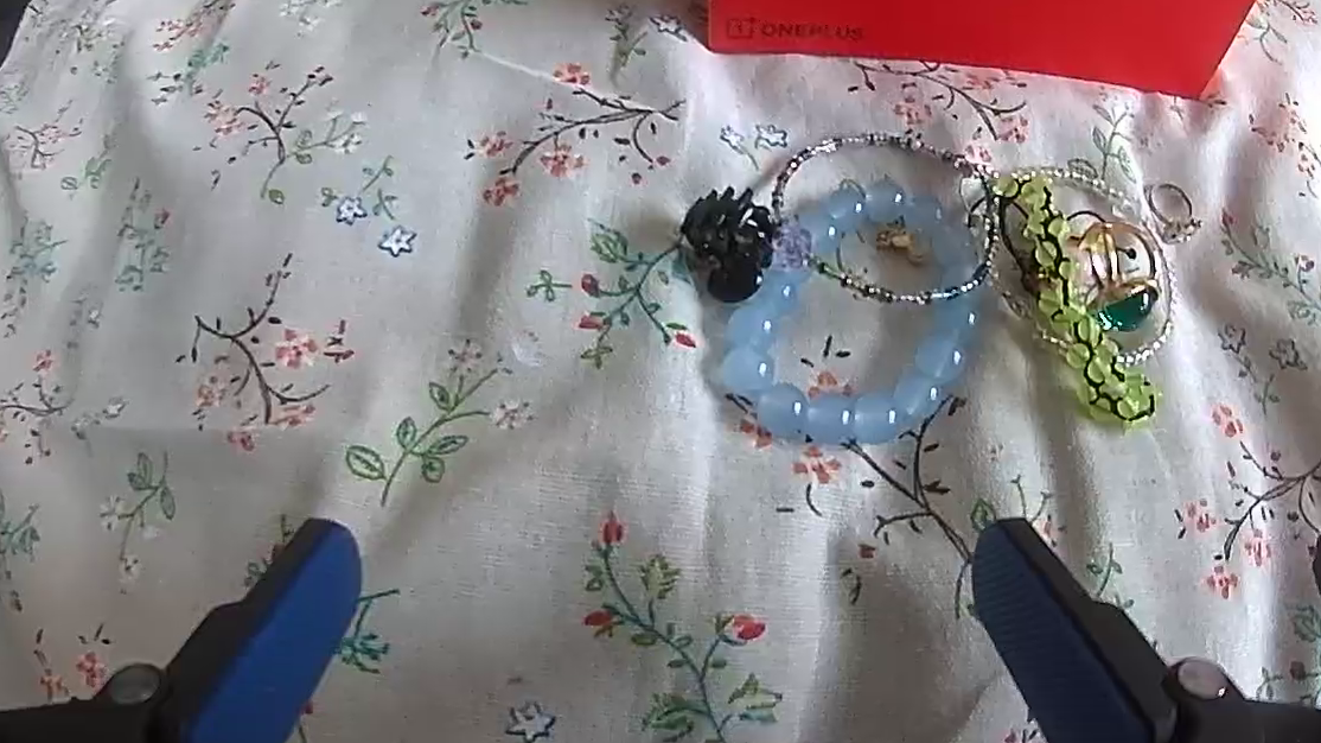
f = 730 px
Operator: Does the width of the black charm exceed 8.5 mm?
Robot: yep
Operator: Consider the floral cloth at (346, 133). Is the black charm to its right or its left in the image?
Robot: right
